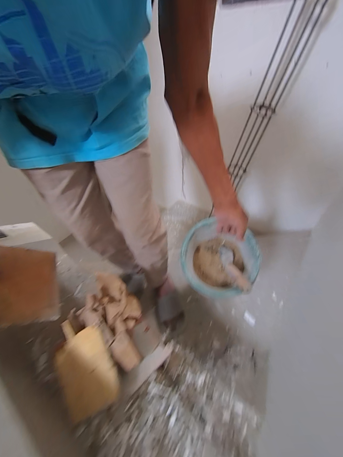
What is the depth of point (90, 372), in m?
0.460
